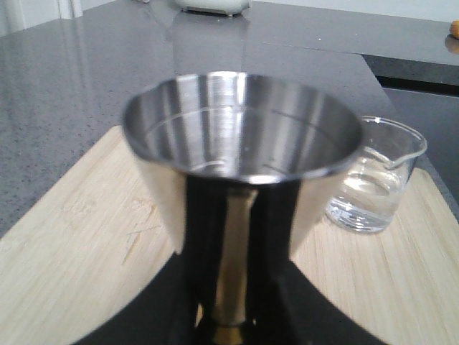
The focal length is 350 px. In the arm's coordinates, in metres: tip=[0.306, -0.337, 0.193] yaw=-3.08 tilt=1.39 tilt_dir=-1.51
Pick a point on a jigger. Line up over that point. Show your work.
Jigger: pixel (244, 154)
Going straight down, the gripper lands at: (228, 258)
Offset right in the picture ≈ 0.003 m
Offset up in the picture ≈ -0.005 m, after correcting for the viewing angle (in raw pixels, the point is above the landing spot)
Picture right, in the arm's axes = (cos(yaw), sin(yaw)) = (cos(-3.08), sin(-3.08)) = (-0.998, -0.062)
Picture up, in the arm's axes = (-sin(yaw), cos(yaw)) = (0.062, -0.998)
Move = offset right × picture right + offset up × picture up = 0.003 × (-0.998, -0.062) + (-0.005) × (0.062, -0.998) = (-0.003, 0.005) m
Goal = tip + move = (0.306, -0.337) + (-0.003, 0.005) = (0.303, -0.332) m
Length of the move = √((-0.003)² + 0.005²) = 0.006 m
Lined up already (within 0.02 m)? 0.006 < 0.02, so yes
